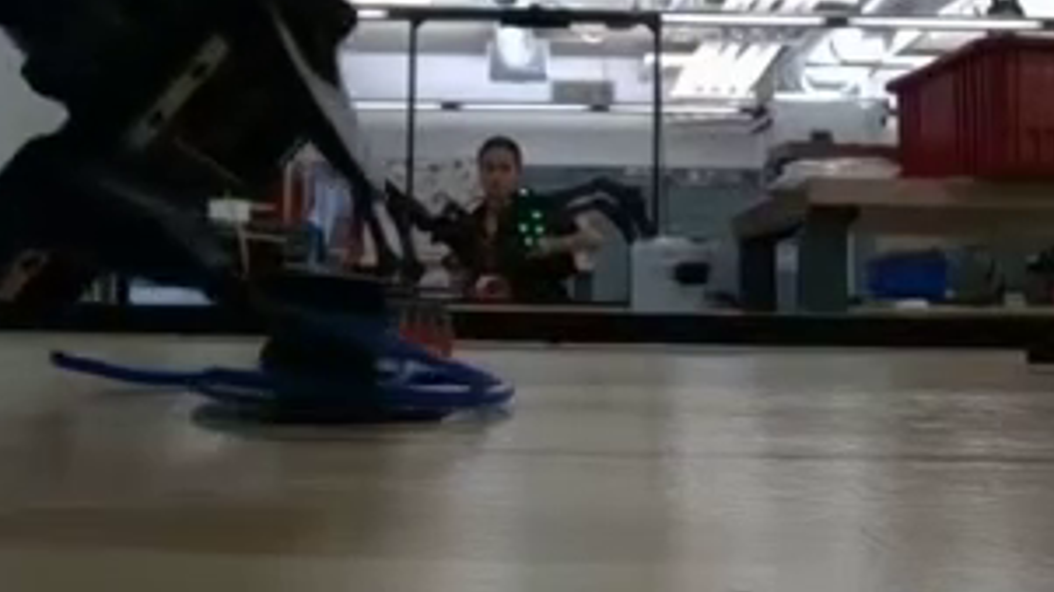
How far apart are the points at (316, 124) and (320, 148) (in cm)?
0.7
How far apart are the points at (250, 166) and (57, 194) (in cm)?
9.9
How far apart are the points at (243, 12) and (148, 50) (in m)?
0.043
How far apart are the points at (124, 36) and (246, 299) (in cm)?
9.8
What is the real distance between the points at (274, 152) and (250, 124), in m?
0.016
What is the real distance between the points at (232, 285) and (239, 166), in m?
0.107
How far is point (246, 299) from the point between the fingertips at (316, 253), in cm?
2.3
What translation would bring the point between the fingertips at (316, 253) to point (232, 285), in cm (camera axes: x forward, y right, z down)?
-0.3, -2.3, 0.9
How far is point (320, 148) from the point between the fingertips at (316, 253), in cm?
3.0
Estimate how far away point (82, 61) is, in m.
0.342
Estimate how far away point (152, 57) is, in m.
0.346
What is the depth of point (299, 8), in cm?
34.5
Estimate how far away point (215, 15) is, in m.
0.320
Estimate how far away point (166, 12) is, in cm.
34.0
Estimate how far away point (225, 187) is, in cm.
43.0
